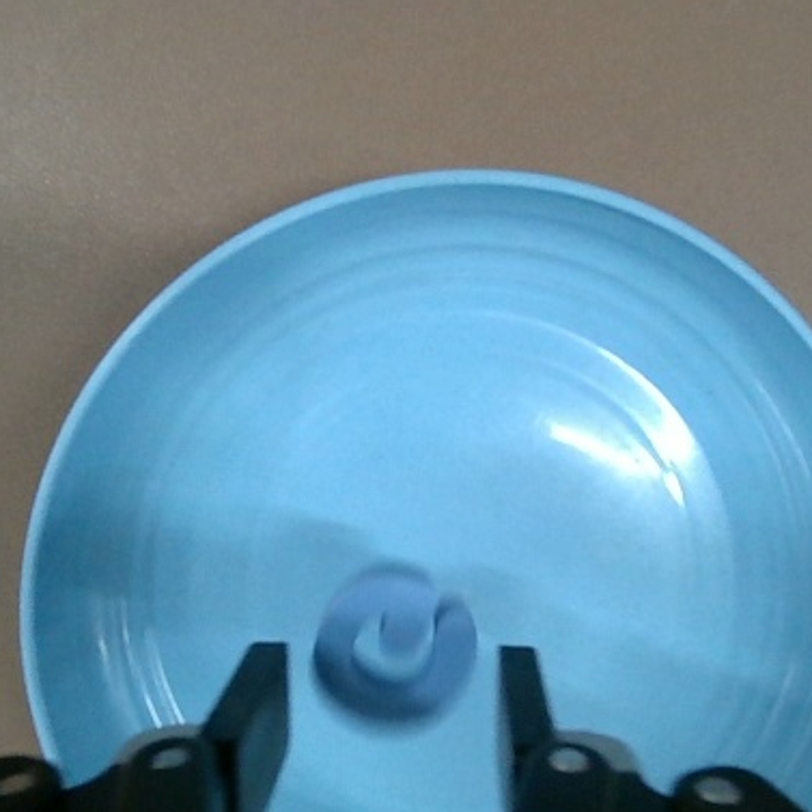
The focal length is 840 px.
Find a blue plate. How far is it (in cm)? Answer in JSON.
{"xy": [492, 410], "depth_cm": 20.1}
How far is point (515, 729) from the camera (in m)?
0.128
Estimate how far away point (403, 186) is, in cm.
17.5
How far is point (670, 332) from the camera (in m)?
0.195
